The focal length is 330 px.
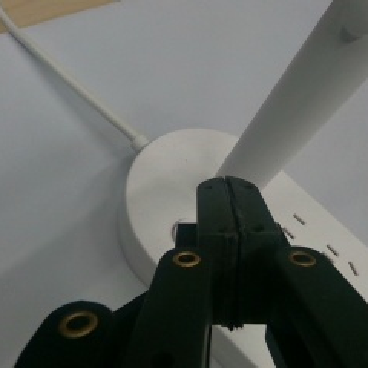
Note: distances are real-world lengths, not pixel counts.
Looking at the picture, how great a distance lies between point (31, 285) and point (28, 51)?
0.530 ft

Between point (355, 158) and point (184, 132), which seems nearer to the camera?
point (184, 132)

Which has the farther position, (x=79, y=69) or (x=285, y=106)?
(x=79, y=69)

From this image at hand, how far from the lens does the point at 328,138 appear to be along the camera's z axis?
27.8 centimetres

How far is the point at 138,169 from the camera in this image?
0.169 m

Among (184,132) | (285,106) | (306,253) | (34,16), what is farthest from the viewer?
(34,16)

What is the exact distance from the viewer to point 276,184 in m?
0.191

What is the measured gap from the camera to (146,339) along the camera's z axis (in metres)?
0.050

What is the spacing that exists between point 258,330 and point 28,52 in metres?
0.224

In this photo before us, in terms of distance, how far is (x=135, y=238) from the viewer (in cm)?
15.2

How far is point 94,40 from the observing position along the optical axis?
254mm

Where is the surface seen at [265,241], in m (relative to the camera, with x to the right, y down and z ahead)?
(0.019, 0.013, 0.076)

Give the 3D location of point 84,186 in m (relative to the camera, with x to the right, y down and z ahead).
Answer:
(-0.056, 0.001, 0.189)

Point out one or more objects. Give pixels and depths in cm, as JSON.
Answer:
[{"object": "stem", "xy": [306, 98], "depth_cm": 10.3}]

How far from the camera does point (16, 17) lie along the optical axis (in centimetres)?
26.5

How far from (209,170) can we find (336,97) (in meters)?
0.090

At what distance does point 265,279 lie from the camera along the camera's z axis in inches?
3.02

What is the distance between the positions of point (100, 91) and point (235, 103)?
0.345 ft
